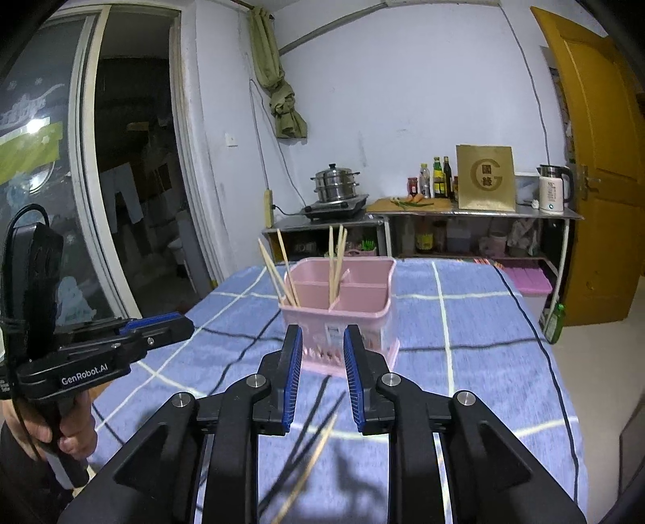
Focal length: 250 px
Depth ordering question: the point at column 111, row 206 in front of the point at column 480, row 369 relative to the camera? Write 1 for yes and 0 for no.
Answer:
0
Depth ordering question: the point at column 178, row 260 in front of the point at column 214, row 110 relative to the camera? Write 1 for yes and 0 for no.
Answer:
0
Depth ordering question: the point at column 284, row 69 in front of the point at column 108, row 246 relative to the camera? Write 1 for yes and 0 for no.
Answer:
0
